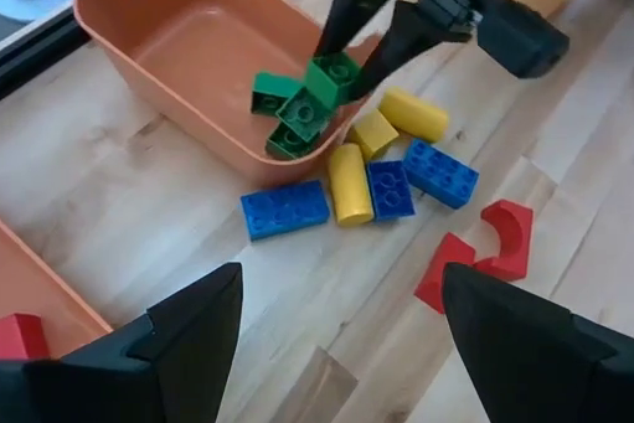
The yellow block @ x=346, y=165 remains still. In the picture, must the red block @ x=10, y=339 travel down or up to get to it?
up
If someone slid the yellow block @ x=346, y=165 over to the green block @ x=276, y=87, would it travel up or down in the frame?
up
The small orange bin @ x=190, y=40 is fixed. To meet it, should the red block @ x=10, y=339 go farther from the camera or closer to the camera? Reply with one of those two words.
farther
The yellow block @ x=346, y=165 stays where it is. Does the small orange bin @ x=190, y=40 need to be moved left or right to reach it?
right
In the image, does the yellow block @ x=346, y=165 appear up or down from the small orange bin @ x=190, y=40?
down
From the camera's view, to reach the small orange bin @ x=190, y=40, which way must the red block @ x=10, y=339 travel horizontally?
right
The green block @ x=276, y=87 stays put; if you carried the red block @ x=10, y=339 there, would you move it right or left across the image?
right
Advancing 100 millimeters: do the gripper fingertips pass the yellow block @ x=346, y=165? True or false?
false
